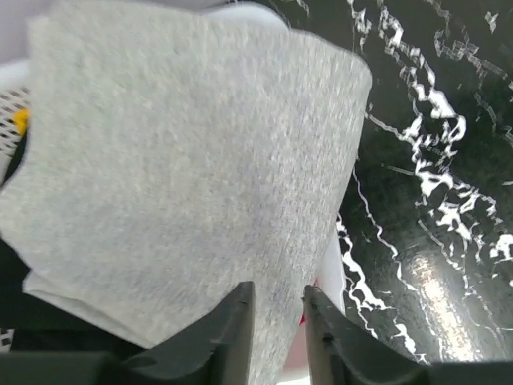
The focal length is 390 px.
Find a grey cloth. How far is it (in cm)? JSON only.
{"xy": [185, 171], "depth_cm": 24.7}
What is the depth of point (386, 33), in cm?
35.1
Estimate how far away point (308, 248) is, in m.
0.225
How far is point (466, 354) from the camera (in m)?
0.343
